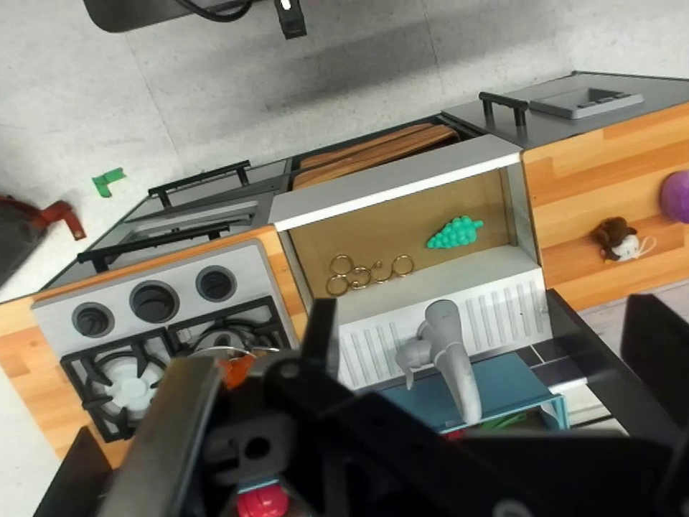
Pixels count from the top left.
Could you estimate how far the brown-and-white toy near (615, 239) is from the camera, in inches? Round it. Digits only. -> 25
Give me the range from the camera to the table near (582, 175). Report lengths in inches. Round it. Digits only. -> 26
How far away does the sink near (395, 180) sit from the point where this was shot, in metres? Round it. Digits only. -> 0.74
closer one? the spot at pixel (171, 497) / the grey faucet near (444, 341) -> spot at pixel (171, 497)
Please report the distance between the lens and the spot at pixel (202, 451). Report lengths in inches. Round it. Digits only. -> 4
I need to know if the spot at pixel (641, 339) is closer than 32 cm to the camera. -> yes
